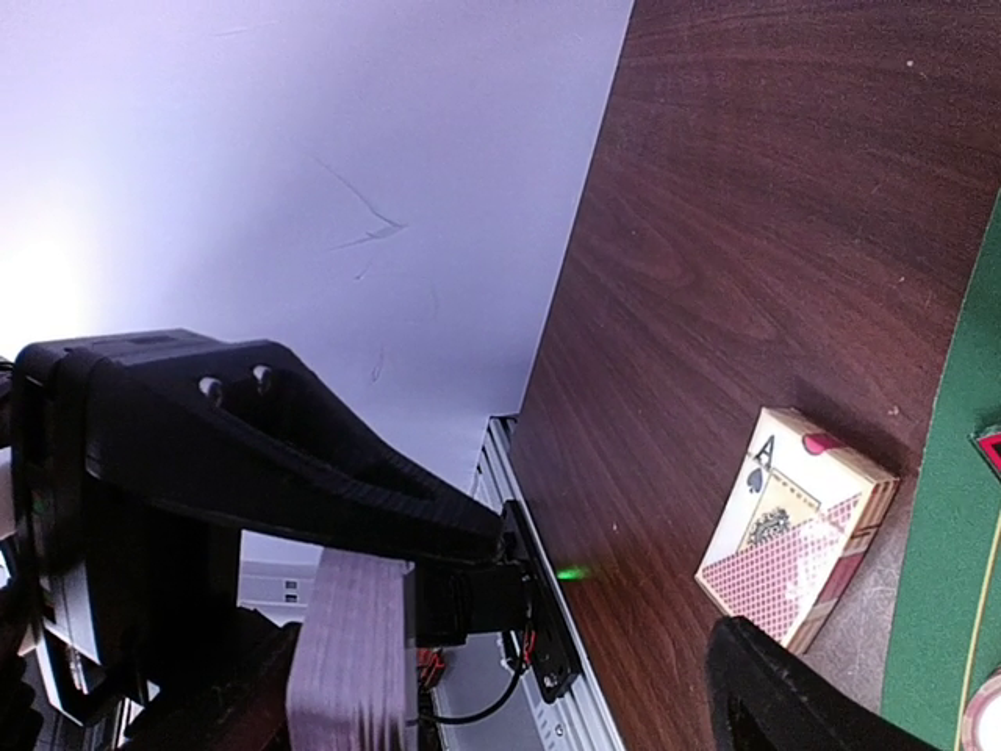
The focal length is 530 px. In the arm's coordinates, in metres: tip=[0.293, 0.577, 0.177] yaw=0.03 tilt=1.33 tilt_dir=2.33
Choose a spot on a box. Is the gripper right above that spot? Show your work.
Box: pixel (807, 504)
Going straight down, the gripper lands at: (921, 575)
Error right in the picture ~ -0.036 m
Error up in the picture ~ 0.035 m
Picture right, in the arm's axes = (cos(yaw), sin(yaw)) = (cos(0.03), sin(0.03)) = (1.000, 0.030)
Picture up, in the arm's axes = (-sin(yaw), cos(yaw)) = (-0.030, 1.000)
Move = error right * picture right + error up * picture up = -0.036 * (1.000, 0.030) + 0.035 * (-0.030, 1.000) = (-0.037, 0.034) m
Target = tip + move = (0.293, 0.577) + (-0.037, 0.034) = (0.256, 0.611) m
Distance to move = sqrt((-0.037)**2 + 0.034**2) = 0.050 m
Lined up (within 0.02 m)? 0.050 >= 0.02, so no
